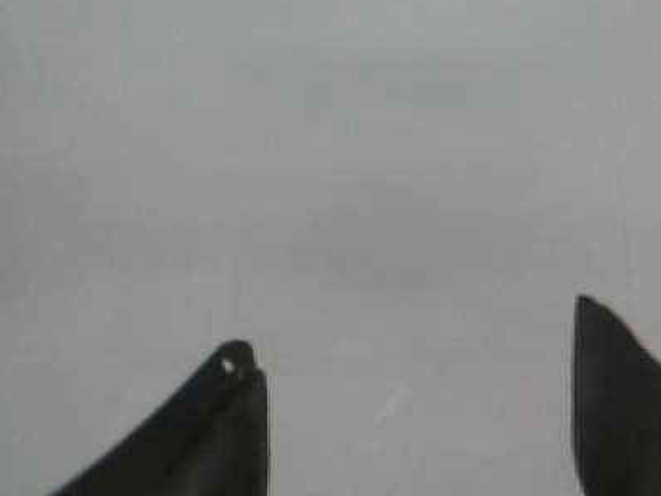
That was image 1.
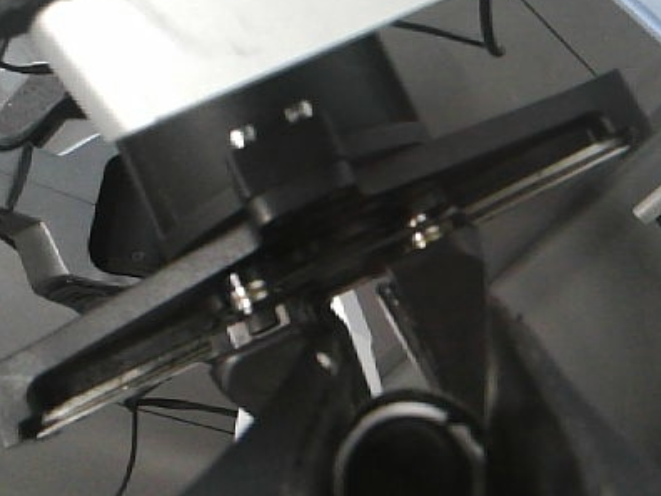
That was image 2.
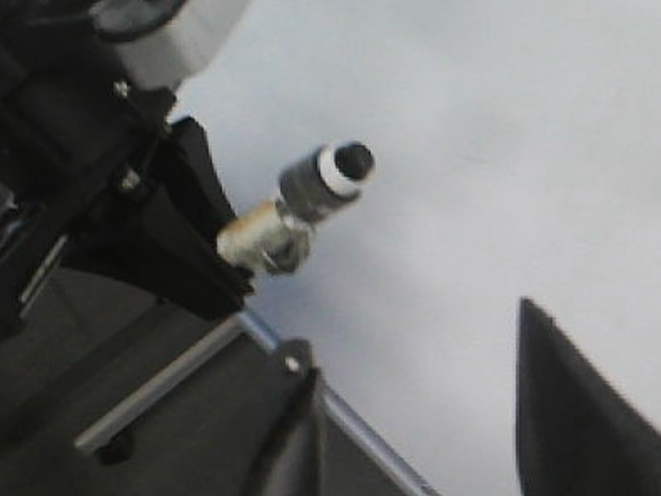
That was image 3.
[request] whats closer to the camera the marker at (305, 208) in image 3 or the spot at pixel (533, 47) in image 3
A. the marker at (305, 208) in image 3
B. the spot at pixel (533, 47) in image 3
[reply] A
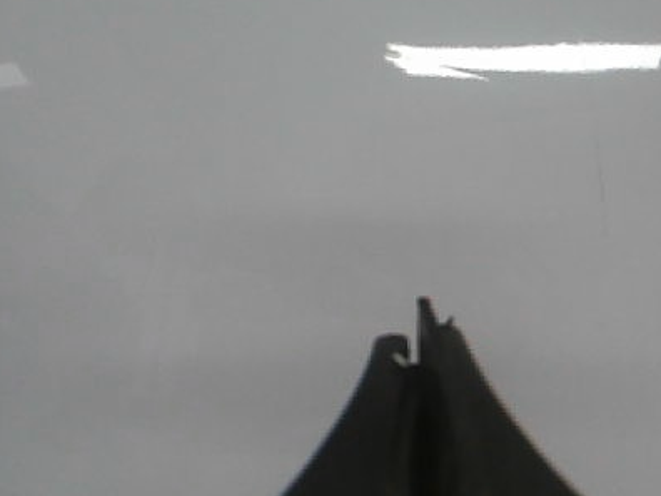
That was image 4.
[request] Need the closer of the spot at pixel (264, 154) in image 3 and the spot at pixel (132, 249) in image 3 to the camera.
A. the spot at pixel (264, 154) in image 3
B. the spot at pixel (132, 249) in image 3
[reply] B
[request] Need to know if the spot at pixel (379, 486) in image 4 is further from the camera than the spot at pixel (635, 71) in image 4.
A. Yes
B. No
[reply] B
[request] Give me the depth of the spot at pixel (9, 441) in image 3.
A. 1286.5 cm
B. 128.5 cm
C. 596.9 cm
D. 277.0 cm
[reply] B
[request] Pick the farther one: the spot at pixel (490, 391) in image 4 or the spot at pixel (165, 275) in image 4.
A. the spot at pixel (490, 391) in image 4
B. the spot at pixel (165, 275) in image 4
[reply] B
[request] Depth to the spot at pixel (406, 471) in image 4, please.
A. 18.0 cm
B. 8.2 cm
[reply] B
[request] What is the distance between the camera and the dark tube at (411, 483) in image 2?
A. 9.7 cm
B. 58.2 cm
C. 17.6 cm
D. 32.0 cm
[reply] A
